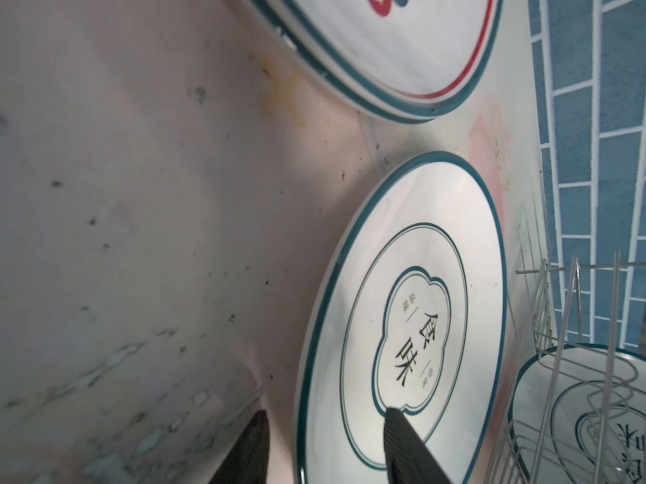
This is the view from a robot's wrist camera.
Tell me how far into the scene the surface at (x=271, y=97) sits, measured from the camera.
Options: 3.9 in | 2.6 in | 8.3 in | 5.7 in
Answer:
3.9 in
Tell me which of the surface at (x=550, y=71) and the surface at (x=179, y=354) sits nearer to the lens.
Options: the surface at (x=550, y=71) | the surface at (x=179, y=354)
Answer:
the surface at (x=179, y=354)
What depth would a depth sensor at the camera report for the surface at (x=290, y=24)?
Options: 1.5 in | 2.8 in
Answer:
2.8 in
Which of the surface at (x=395, y=170) and the surface at (x=65, y=239) is the camera farther from?
Options: the surface at (x=65, y=239) | the surface at (x=395, y=170)
Answer:
the surface at (x=395, y=170)
Tell me how far into the scene the surface at (x=344, y=354) sits, measured from the camera.
Options: 16.3 in | 8.6 in | 4.5 in | 31.0 in
Answer:
4.5 in
How far off is the surface at (x=344, y=354) from the surface at (x=179, y=354)?
Options: 0.8 in | 2.5 in | 1.5 in
Answer:
2.5 in
